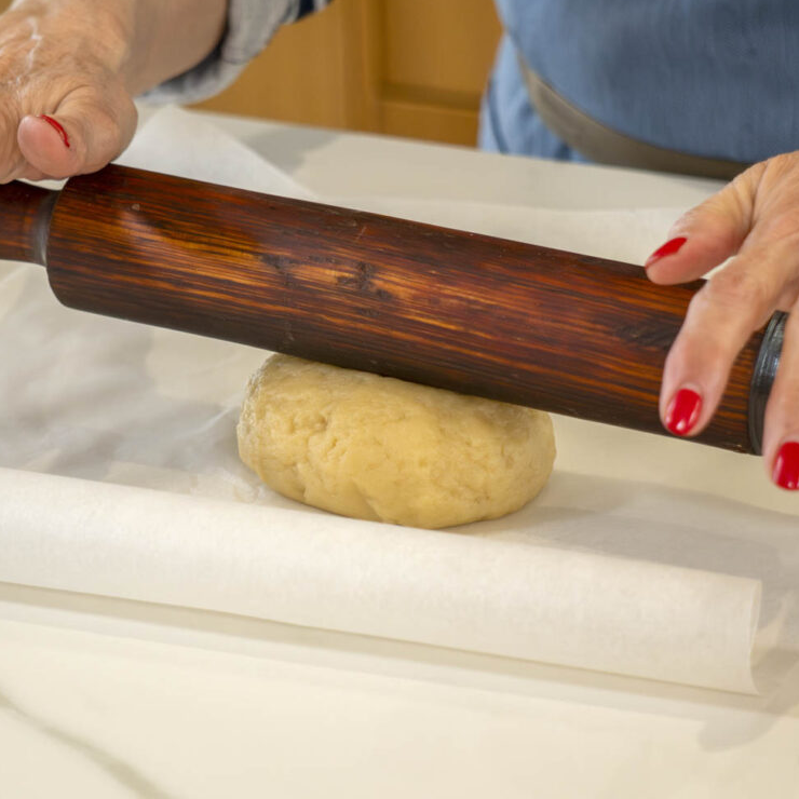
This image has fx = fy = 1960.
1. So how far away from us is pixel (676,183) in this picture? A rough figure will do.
96 cm.
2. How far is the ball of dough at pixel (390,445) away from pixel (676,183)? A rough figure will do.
29 cm.
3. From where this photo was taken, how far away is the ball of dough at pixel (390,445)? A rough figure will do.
73 cm.
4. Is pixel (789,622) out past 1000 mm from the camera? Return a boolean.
False
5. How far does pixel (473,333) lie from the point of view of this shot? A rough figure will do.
70 cm.
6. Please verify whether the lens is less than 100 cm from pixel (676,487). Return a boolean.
True
